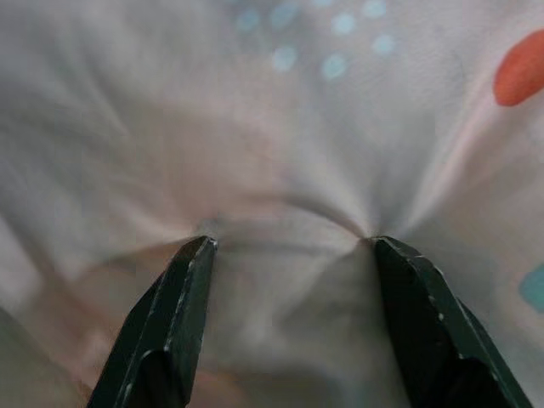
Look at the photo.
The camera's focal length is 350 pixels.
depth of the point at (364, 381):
3.6 inches
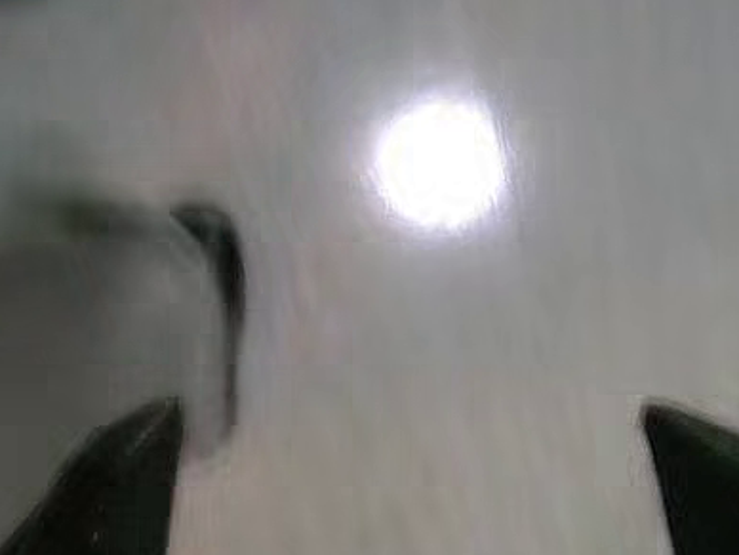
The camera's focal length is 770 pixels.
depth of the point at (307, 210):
23.8 inches
